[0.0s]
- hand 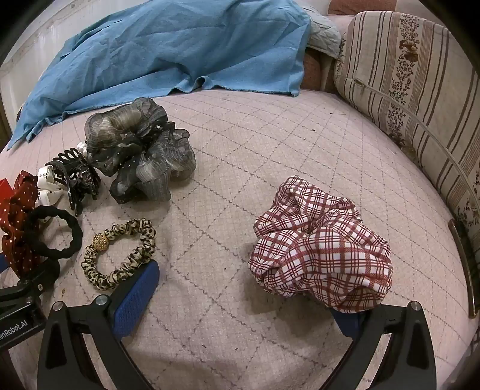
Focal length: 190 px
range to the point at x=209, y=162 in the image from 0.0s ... 17.3 centimeters
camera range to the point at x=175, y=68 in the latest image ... 33.0 centimeters
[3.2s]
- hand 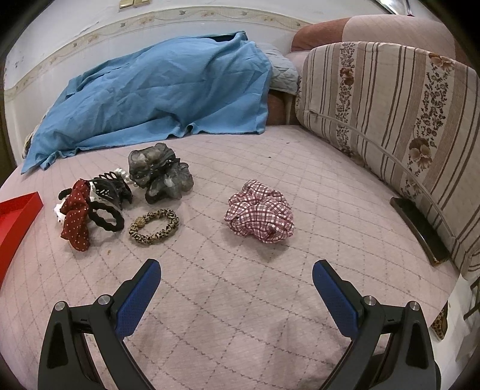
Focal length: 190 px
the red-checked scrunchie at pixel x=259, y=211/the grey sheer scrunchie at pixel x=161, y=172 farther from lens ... the grey sheer scrunchie
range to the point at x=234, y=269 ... 17.1 centimeters
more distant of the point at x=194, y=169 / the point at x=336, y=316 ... the point at x=194, y=169
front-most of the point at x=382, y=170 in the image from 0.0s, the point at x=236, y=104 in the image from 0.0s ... the point at x=382, y=170 in the image from 0.0s
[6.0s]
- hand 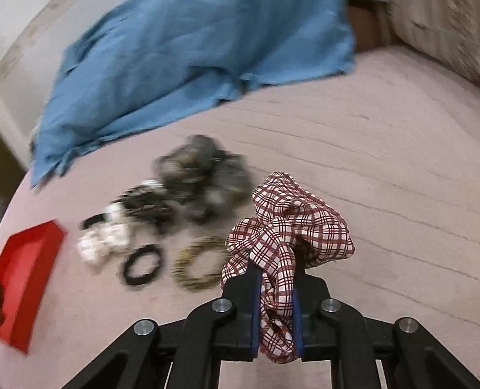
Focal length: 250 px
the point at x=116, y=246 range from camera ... 28.0 centimeters
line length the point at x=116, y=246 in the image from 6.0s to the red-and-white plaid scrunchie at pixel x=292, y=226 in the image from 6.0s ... 24.6 centimeters
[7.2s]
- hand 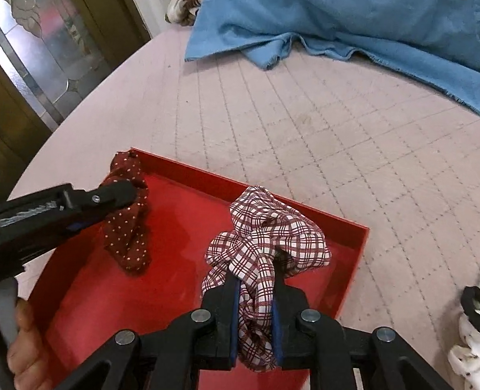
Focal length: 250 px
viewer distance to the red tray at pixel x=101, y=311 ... 17.9 centimeters
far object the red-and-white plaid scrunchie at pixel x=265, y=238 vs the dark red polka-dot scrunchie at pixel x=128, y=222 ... the dark red polka-dot scrunchie
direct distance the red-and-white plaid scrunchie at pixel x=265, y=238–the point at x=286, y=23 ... 38.3 centimeters
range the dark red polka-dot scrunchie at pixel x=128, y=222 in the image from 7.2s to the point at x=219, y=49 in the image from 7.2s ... 33.2 centimeters
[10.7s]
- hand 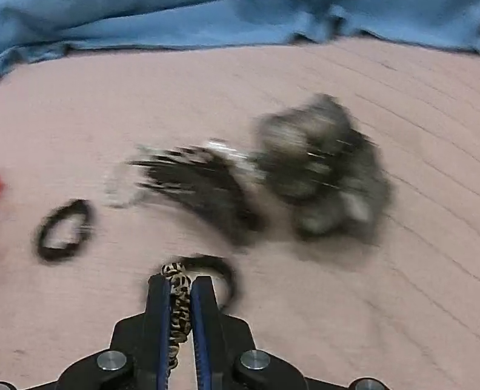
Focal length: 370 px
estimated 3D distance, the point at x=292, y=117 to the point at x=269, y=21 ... 30.3 centimeters
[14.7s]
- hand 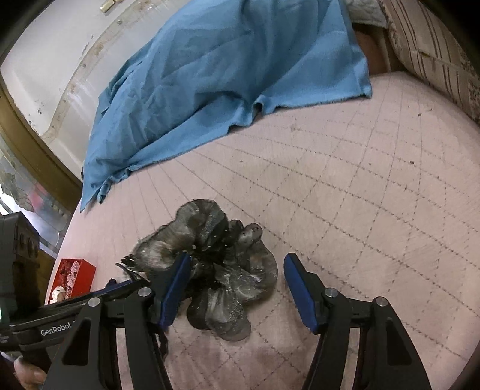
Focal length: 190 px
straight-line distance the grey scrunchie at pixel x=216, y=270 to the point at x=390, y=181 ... 16.9 centimeters
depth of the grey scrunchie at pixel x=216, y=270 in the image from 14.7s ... 12.2 centimeters
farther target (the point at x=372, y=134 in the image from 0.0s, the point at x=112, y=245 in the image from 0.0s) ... the point at x=372, y=134 in the image from 0.0s
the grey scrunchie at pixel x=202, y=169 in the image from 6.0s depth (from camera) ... 26.8 centimeters
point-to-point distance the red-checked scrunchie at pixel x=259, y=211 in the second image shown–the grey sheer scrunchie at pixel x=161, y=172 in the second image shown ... 15.8 centimeters
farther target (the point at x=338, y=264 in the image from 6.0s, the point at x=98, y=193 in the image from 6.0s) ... the point at x=98, y=193 in the image from 6.0s
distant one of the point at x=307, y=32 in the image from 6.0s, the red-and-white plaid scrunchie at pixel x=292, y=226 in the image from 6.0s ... the point at x=307, y=32 in the image from 6.0s
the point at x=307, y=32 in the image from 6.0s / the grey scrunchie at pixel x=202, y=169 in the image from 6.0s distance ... 38.5 centimeters
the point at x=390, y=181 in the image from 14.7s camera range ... 12.4 centimeters
